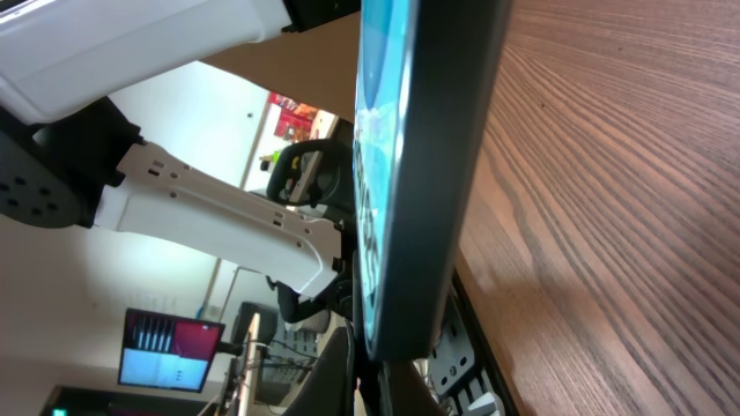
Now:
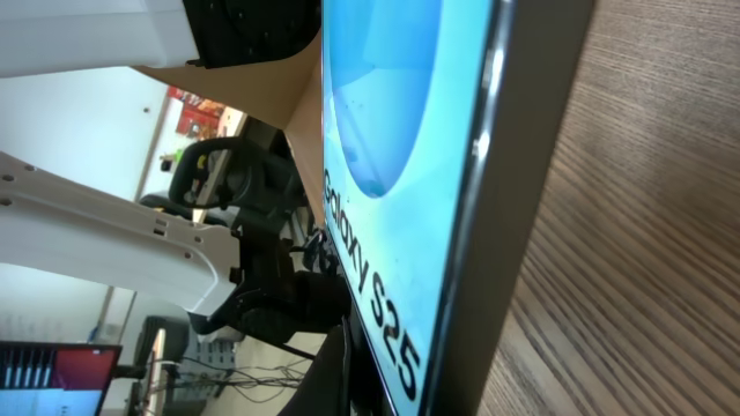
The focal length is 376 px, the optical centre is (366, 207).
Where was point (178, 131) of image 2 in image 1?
[276, 134]
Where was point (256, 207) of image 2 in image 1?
[343, 206]
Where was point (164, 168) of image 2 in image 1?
[263, 167]
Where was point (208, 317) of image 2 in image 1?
[312, 298]
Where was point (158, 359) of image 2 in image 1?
[254, 340]
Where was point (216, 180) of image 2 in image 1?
[308, 180]
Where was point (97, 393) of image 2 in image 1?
[204, 363]
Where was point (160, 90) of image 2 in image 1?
[262, 96]
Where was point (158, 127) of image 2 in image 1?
[259, 130]
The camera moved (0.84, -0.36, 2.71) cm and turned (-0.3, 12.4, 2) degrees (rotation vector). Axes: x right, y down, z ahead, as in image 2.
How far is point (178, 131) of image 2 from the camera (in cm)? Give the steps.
In image 1: (276, 134)
Lens distortion: small
Corrected for the turn = (276, 134) rotated by (0.3, -12.4, -2) degrees = (181, 131)
Disparity in x = 181 - 178 = 3 px, too small to triangulate
Depth by eye ≈ 198.6 cm
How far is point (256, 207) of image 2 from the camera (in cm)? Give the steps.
In image 1: (343, 206)
Lens distortion: small
Corrected for the turn = (343, 206) rotated by (0.3, -12.4, -2) degrees = (259, 206)
Disparity in x = 259 - 256 = 3 px, too small to triangulate
Depth by eye ≈ 189.7 cm
